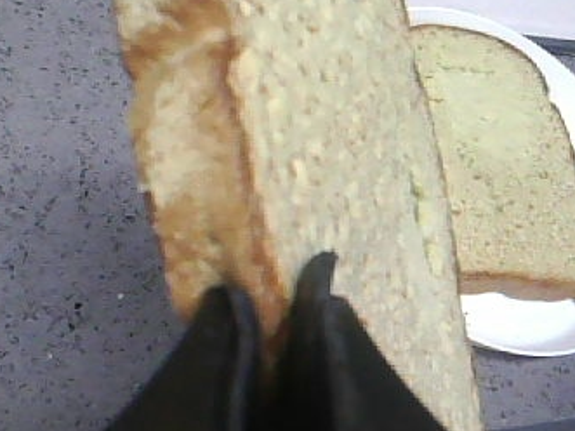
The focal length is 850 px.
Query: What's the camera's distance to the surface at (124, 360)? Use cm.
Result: Measured from the camera, the surface at (124, 360) is 31.4 centimeters away.
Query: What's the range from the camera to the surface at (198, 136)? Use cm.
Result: In this image, the depth of the surface at (198, 136) is roughly 11.8 centimeters.
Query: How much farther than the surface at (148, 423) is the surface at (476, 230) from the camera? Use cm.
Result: From the viewpoint, the surface at (476, 230) is farther than the surface at (148, 423) by approximately 28.6 centimeters.
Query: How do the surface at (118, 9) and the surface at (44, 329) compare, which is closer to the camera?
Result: Of the surface at (118, 9) and the surface at (44, 329), the shallower in depth is the surface at (118, 9).
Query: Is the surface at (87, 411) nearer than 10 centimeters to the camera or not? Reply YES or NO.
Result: NO
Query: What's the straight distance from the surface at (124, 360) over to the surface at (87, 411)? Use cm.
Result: Between the surface at (124, 360) and the surface at (87, 411), the distance is 2.2 centimeters.
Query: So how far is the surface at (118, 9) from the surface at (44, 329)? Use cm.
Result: The estimated distance from the surface at (44, 329) to the surface at (118, 9) is 20.5 centimeters.
